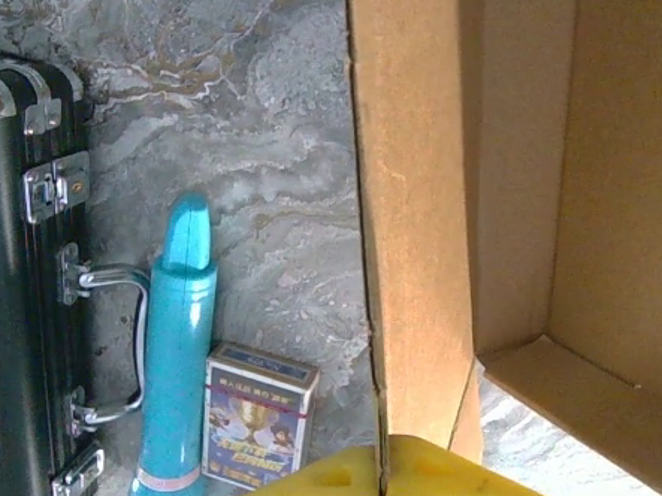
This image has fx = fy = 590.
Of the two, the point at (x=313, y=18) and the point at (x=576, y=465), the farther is the point at (x=576, y=465).
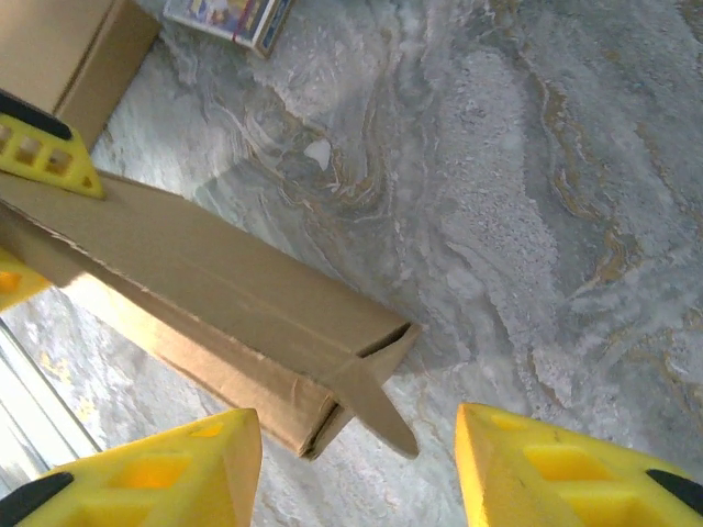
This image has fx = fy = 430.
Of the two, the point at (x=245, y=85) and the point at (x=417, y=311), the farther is the point at (x=245, y=85).
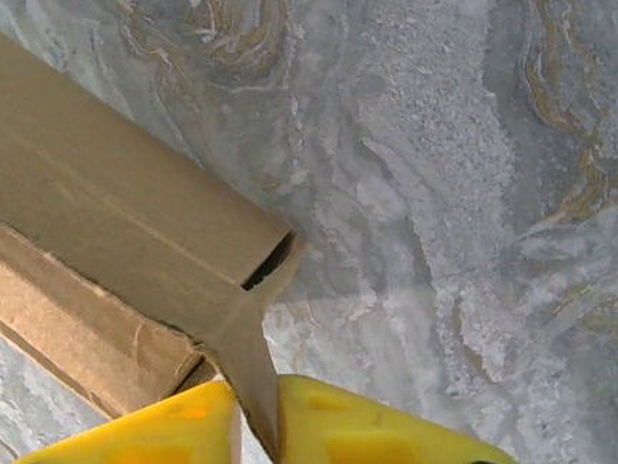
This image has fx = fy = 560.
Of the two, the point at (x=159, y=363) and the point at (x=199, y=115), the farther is the point at (x=199, y=115).
